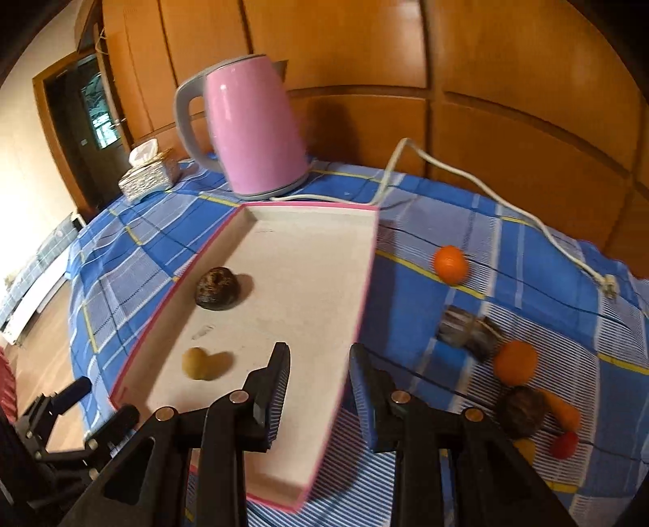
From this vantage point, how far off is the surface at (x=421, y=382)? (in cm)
Approximately 17.2 cm.
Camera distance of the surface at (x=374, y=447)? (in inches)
About 2.5 in.
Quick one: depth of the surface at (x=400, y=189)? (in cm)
35.6 cm or so.
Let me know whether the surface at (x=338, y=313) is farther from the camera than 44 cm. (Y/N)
N
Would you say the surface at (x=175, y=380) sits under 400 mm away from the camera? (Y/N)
Y
